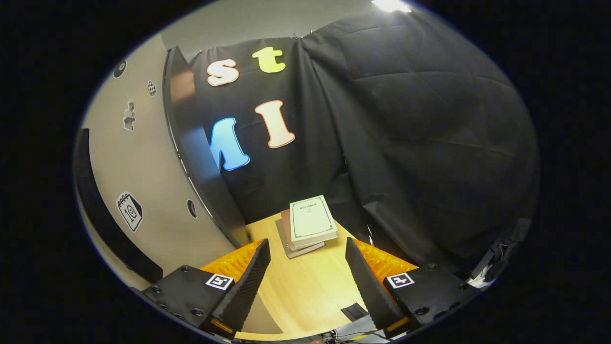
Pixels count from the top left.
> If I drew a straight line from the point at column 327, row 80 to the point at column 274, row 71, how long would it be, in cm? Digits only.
34.4
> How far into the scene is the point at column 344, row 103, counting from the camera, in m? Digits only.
0.761
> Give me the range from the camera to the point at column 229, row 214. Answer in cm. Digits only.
47.4
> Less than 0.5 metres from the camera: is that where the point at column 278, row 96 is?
no
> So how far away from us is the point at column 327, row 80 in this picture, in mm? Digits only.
759
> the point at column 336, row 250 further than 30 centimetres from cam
yes
